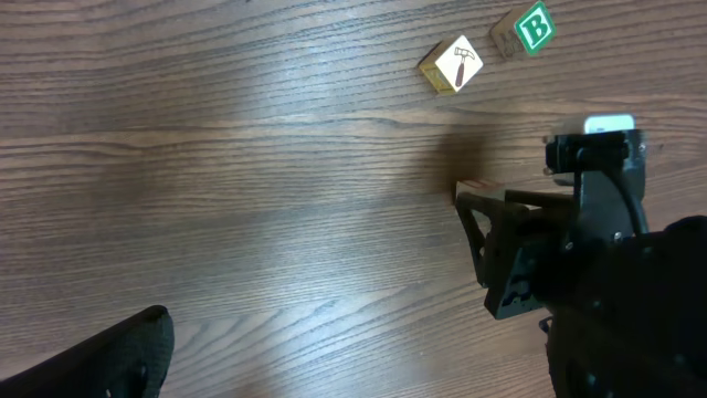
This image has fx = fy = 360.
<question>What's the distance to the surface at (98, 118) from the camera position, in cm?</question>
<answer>24.1 cm.</answer>
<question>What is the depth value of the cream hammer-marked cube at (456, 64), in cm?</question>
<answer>26.6 cm.</answer>
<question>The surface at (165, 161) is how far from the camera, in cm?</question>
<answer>25.9 cm.</answer>
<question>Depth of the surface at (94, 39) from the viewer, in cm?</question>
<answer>22.9 cm.</answer>
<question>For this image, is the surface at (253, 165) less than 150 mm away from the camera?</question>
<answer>No.</answer>
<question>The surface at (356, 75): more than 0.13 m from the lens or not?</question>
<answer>Yes.</answer>
